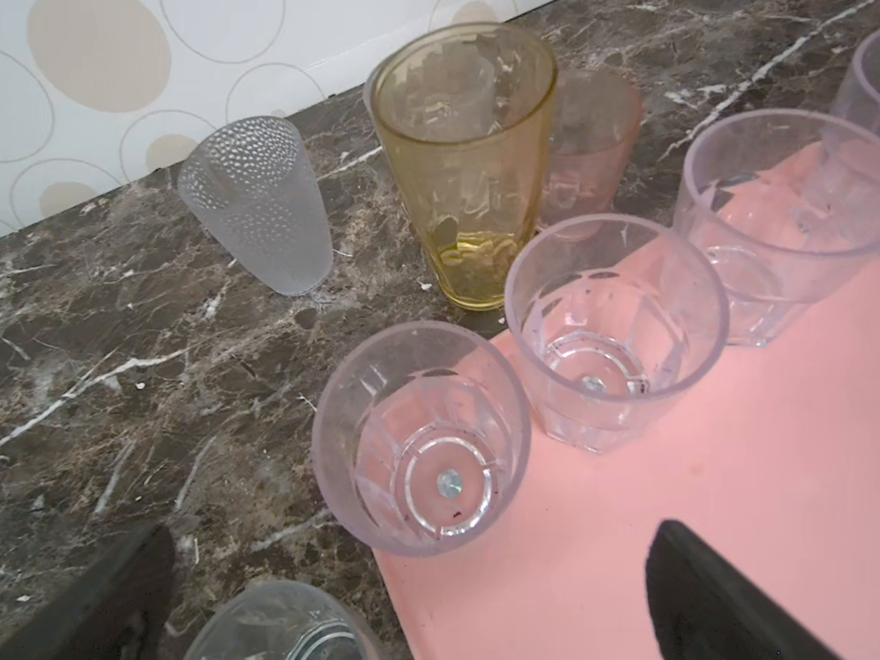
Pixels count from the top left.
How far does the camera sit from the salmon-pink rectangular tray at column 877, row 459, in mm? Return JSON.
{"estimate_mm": 221}
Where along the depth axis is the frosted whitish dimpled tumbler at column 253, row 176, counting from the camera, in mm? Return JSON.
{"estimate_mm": 311}
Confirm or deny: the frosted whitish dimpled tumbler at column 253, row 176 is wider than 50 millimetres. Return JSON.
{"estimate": true}
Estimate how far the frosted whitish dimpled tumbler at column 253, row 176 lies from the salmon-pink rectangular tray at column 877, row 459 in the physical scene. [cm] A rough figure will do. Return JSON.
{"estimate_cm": 36}
